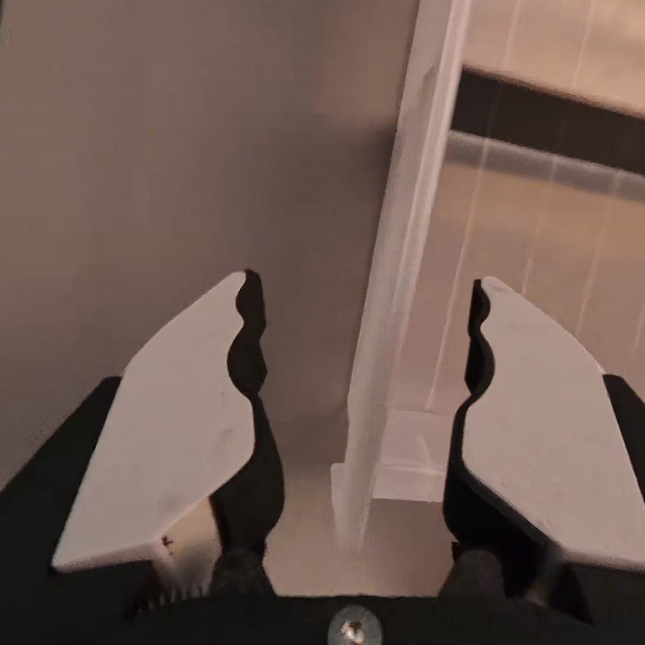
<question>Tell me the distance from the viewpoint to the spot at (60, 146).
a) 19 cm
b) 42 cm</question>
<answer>a</answer>
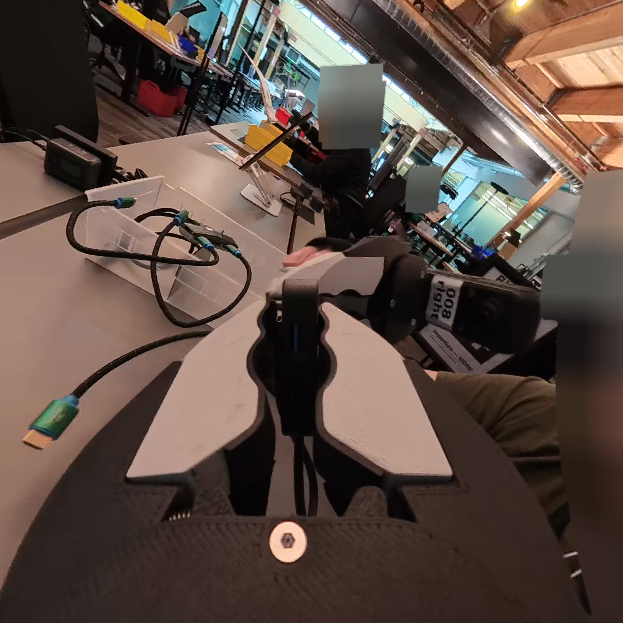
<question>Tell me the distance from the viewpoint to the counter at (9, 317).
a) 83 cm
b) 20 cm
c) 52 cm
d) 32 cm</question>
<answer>d</answer>
